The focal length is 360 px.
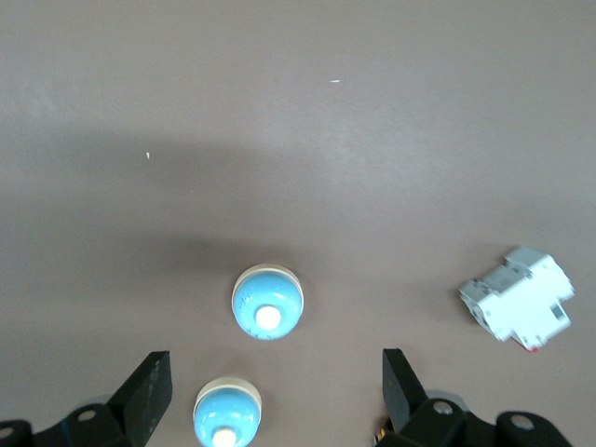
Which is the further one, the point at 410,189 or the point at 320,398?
the point at 320,398

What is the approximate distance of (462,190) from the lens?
1.040 feet

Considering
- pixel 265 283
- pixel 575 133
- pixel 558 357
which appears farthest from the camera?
pixel 558 357

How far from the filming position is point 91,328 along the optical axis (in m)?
0.32

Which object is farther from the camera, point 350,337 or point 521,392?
point 521,392

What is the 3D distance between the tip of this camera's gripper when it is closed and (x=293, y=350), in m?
0.18

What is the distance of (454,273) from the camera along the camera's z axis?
13.05 inches

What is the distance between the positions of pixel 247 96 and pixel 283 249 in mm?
132

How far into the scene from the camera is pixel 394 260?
0.33 metres

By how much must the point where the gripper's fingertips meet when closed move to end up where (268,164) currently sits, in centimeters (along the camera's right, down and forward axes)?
(-1.6, -11.1, 14.0)

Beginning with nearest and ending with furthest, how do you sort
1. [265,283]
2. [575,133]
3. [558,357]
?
[265,283] < [575,133] < [558,357]

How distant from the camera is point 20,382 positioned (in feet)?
1.07

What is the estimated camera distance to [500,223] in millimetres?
325

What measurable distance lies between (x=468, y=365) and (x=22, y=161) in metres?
0.44

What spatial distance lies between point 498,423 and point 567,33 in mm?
338

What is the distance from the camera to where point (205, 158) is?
300 millimetres

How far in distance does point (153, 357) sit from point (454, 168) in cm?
27.8

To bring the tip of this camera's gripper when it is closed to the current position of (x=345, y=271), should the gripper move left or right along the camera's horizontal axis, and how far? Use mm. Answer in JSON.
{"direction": "right", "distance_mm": 52}

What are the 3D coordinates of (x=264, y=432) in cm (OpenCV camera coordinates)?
(-3.6, 20.4, 35.2)

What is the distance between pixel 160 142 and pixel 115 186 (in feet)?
0.18

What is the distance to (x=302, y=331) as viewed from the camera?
33.4cm

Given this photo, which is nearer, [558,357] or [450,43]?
[450,43]

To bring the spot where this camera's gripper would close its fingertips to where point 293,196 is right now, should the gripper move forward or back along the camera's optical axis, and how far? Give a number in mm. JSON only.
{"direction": "forward", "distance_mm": 146}

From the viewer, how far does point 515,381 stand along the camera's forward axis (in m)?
0.36

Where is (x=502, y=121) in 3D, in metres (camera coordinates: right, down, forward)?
(0.174, -0.089, 0.308)

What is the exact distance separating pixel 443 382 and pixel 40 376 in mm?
381

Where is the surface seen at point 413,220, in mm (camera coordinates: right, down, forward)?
(101, -4, 320)
